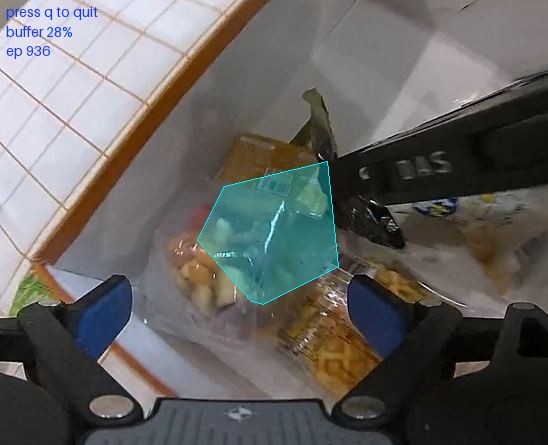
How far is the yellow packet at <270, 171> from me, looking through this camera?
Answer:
0.241m
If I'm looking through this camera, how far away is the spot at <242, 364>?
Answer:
0.250m
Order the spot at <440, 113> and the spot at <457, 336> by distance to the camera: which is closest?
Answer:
the spot at <457, 336>
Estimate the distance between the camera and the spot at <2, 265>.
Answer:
0.282m
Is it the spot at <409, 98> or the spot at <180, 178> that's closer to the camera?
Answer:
the spot at <180, 178>
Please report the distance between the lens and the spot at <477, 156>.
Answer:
0.100m
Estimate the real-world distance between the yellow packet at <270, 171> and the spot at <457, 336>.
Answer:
0.167m
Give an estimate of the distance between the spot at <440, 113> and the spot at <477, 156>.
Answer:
0.201m
